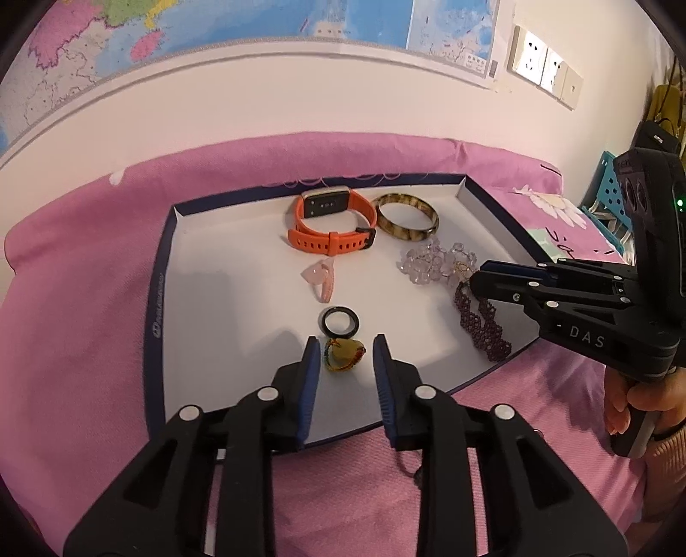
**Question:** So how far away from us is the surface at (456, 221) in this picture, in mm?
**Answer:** Approx. 247 mm.

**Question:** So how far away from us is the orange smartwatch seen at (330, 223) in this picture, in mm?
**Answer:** Approx. 217 mm.

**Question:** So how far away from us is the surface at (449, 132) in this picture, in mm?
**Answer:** Approx. 314 mm.

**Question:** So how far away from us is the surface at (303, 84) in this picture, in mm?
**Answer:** Approx. 221 mm.

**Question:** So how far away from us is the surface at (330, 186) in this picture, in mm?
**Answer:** Approx. 220 mm.

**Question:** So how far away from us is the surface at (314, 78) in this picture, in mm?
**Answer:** Approx. 218 mm.

